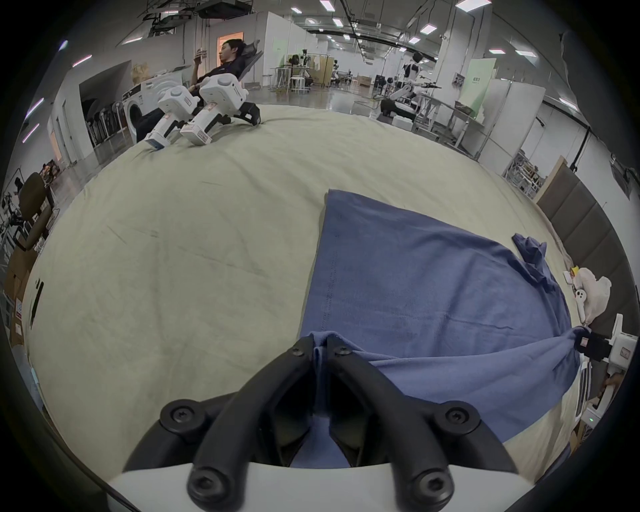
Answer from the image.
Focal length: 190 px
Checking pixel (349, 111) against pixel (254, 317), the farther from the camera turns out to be pixel (349, 111).
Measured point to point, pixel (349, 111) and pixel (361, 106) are 81.8 cm apart.
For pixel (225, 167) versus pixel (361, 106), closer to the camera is pixel (225, 167).
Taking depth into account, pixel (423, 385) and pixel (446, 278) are 13.4 cm apart.
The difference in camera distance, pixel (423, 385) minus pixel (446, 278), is -8.5 cm.
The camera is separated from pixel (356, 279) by 18.0 cm.
